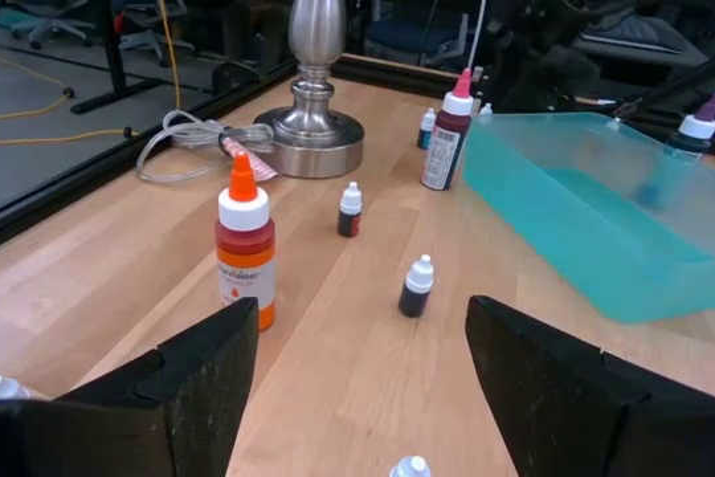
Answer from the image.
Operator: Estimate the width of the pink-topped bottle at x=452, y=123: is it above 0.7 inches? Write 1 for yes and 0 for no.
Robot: 1
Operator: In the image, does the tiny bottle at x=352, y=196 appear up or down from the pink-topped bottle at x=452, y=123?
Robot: down
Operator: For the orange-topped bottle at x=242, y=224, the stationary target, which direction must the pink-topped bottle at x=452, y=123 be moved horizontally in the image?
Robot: left
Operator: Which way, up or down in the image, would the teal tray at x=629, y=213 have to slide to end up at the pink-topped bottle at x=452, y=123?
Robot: up
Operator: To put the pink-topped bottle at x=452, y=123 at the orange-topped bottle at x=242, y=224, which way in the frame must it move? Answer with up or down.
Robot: down
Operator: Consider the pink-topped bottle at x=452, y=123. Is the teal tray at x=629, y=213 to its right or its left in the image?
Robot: right
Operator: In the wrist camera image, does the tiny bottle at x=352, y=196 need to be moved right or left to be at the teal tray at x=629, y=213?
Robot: right
